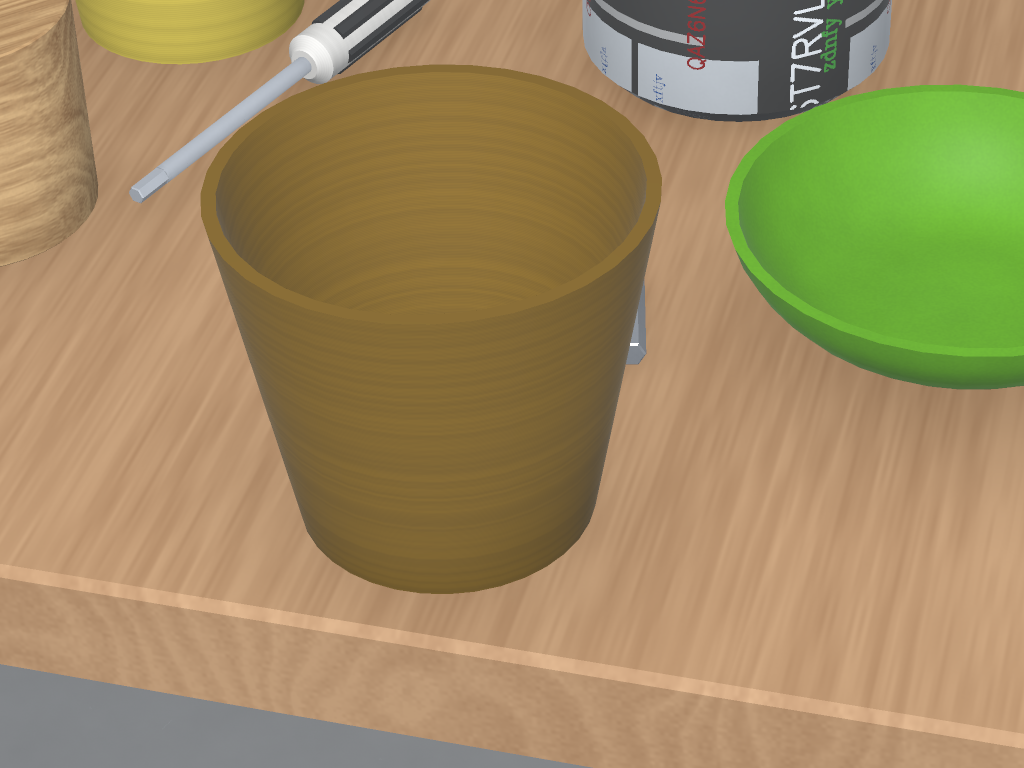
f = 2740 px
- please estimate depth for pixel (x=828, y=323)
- 58.4 cm.
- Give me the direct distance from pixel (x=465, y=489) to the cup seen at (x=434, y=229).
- 7.4 cm.
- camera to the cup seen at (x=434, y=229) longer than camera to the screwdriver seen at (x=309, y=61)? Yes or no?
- No.
